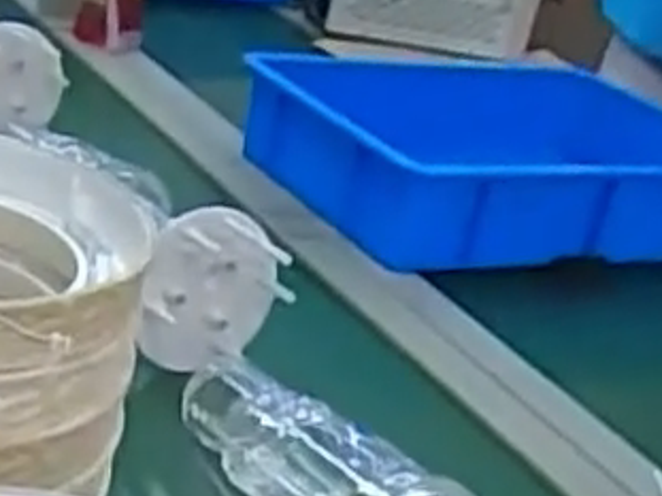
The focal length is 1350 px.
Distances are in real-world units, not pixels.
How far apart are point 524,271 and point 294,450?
51.3 centimetres

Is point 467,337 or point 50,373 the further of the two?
point 467,337

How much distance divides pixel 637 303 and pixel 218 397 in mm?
517

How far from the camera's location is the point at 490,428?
0.898 meters

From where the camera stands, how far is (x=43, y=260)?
2.243 ft

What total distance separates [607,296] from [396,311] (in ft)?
0.789

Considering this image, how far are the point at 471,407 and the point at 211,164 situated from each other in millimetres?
404

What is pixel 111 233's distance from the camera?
653 mm

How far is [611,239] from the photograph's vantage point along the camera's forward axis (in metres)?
1.178

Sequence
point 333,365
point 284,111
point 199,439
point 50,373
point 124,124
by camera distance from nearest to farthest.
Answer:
point 50,373 → point 199,439 → point 333,365 → point 284,111 → point 124,124

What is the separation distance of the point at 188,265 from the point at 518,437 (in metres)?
0.235

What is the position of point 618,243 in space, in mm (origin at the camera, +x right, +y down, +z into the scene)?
(235, -5, 1185)

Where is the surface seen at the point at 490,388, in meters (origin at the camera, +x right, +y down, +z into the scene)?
(0.103, 0.093, 0.939)

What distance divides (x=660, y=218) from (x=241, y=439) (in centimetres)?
58.4

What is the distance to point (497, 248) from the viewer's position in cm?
111.8

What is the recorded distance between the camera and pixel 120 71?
4.880 feet

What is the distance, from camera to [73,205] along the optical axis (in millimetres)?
664

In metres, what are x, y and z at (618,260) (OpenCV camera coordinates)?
(0.237, 0.009, 1.196)

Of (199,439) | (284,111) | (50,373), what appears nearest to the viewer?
(50,373)

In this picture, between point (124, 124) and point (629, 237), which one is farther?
point (124, 124)

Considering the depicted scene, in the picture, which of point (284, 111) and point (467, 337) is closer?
point (467, 337)

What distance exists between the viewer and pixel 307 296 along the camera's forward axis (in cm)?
100.2

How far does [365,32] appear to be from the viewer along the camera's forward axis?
1.752 m
